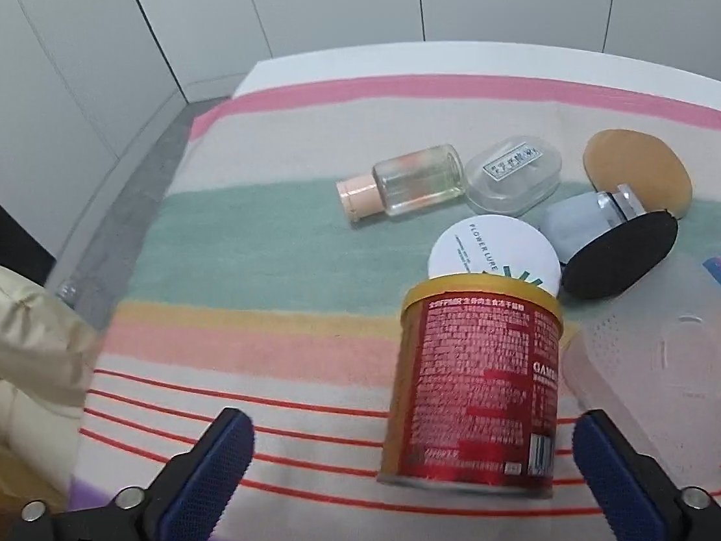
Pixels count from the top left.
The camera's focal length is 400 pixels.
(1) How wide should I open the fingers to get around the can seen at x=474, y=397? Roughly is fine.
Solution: 2 inches
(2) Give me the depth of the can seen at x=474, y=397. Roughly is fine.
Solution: 4 inches
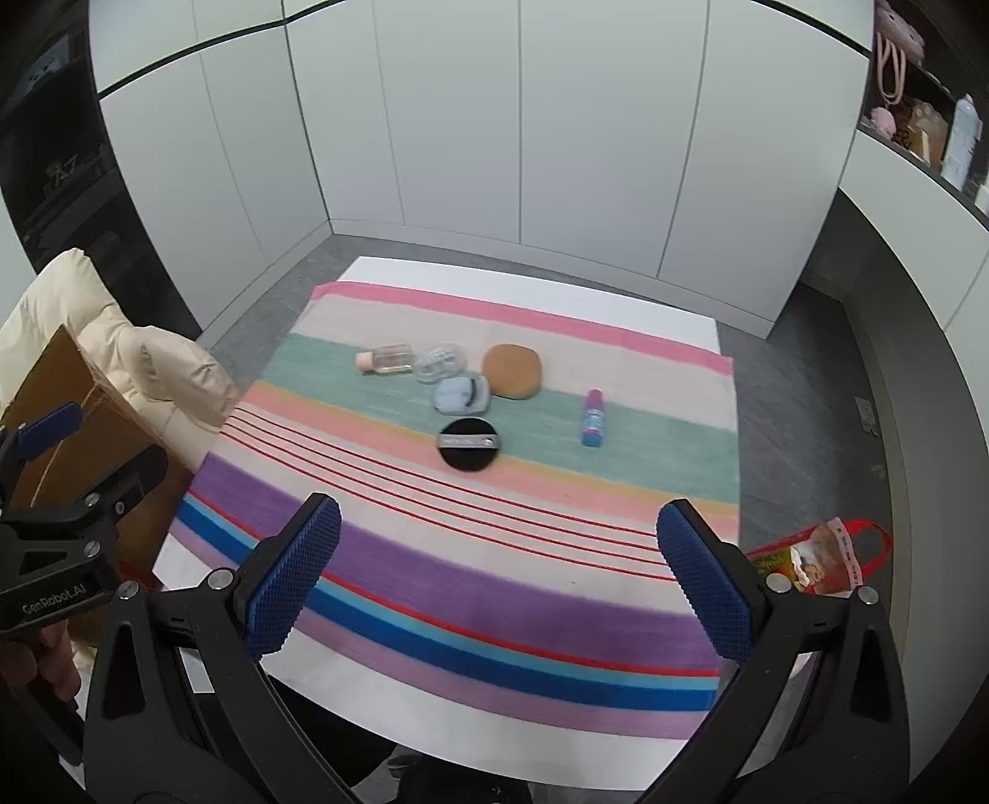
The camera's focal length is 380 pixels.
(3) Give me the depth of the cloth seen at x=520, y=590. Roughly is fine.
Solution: 11 inches
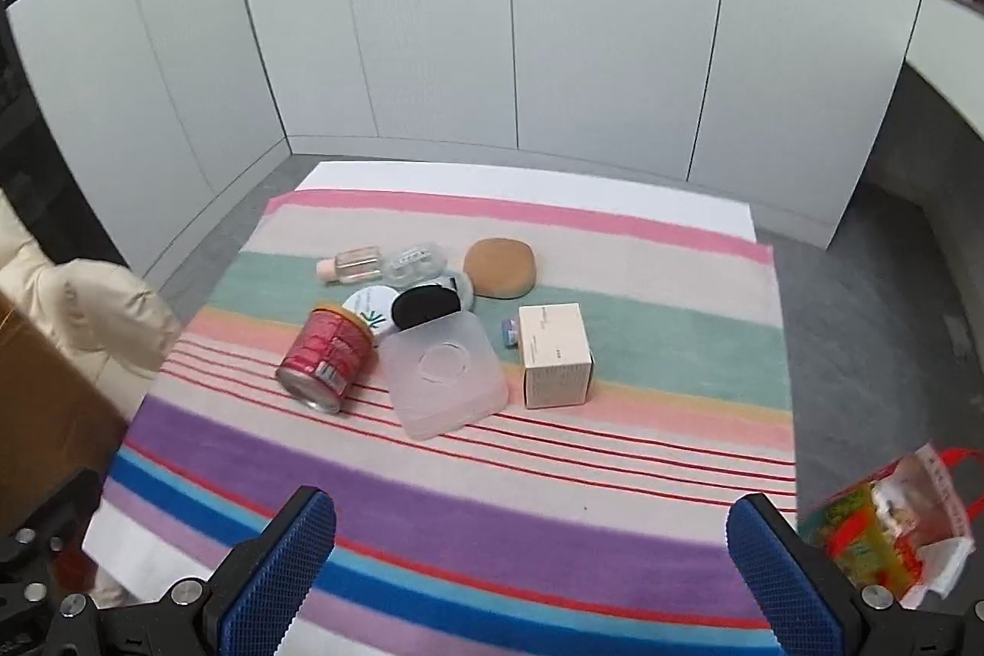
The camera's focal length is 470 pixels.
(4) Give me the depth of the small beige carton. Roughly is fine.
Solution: 12 inches
